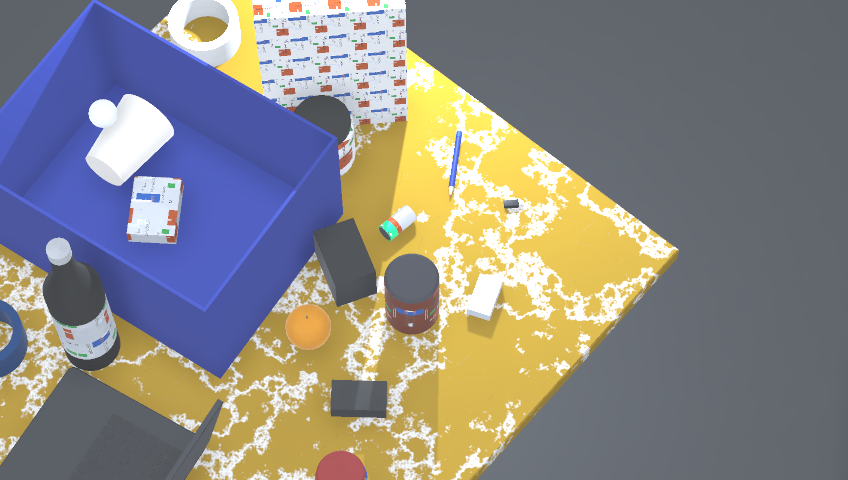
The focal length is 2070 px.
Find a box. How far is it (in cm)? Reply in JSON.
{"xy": [155, 210], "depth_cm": 289.1}
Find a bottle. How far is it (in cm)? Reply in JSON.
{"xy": [79, 309], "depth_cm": 264.6}
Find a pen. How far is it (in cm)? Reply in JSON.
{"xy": [455, 161], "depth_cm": 295.0}
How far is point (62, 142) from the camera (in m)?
2.96
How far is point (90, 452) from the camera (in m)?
2.75
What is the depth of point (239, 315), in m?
2.74
